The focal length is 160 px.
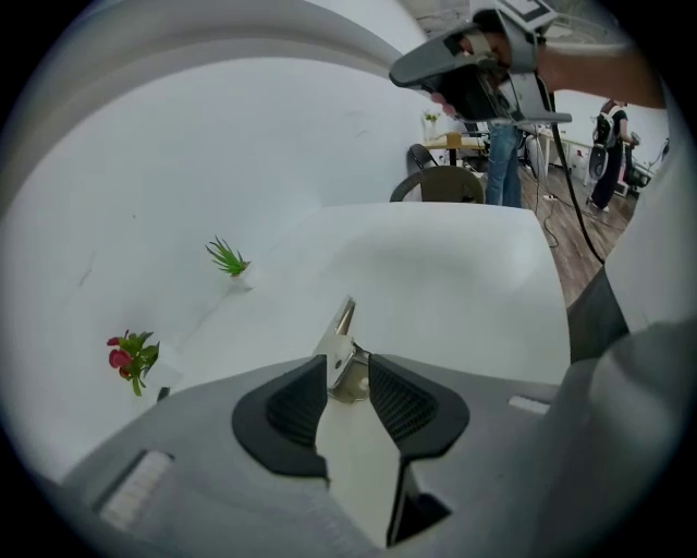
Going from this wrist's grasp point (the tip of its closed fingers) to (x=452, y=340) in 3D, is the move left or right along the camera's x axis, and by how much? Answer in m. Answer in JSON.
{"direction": "right", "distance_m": 0.105}

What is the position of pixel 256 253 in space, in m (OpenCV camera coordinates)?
(-0.259, -0.066, 0.423)

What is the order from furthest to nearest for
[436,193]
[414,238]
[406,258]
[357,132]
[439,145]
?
[439,145] → [436,193] → [357,132] → [414,238] → [406,258]

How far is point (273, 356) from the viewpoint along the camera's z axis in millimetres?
210

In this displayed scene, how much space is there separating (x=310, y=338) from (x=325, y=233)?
273mm

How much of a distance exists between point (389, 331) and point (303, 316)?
5.23 inches

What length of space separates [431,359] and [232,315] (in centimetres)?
36.7

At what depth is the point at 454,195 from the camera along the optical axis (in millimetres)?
850

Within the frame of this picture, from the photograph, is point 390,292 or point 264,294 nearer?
point 390,292

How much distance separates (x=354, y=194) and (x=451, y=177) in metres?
0.641

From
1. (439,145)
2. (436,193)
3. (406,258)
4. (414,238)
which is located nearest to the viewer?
(406,258)

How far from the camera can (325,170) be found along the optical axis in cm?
54.4

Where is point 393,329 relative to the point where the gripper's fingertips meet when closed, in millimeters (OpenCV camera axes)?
(46, 10, 78)

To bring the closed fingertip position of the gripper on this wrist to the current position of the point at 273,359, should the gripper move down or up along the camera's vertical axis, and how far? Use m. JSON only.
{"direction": "down", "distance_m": 0.064}

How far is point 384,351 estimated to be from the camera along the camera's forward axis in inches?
6.83

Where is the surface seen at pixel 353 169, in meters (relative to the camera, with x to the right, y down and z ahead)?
(0.020, -0.486, 0.664)

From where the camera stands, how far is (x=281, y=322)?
25.1 centimetres

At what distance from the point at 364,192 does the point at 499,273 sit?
2.372 ft

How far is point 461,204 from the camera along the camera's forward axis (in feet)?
1.050

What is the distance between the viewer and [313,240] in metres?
0.402

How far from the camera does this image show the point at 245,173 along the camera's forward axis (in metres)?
0.343

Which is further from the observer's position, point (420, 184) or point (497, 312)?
point (420, 184)

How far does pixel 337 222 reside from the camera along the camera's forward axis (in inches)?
16.89

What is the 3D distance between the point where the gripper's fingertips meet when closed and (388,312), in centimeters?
10.7

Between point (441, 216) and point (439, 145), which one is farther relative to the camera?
point (439, 145)

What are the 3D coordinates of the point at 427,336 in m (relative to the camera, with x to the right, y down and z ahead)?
(0.089, 0.067, 0.170)

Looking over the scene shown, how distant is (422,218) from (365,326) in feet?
0.859
